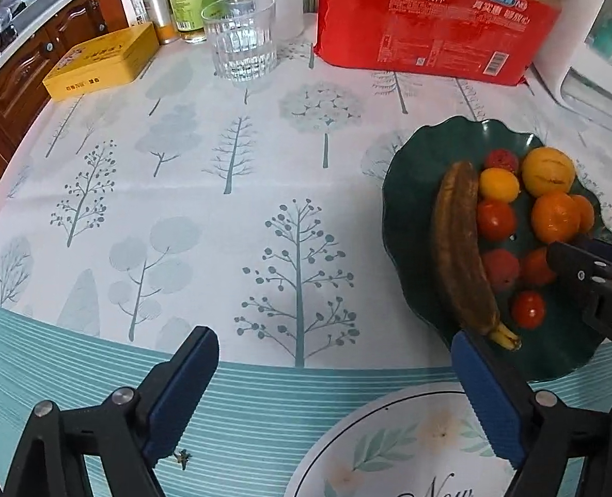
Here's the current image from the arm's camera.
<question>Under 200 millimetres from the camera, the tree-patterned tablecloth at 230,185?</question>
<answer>no</answer>
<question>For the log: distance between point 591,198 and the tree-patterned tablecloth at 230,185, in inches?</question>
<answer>13.6 inches</answer>
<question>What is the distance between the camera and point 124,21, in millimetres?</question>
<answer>369 millimetres</answer>
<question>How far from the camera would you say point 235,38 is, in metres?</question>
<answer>0.284 metres</answer>
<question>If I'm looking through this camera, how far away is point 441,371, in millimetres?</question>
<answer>189 millimetres</answer>
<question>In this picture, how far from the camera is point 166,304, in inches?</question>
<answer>8.4 inches</answer>
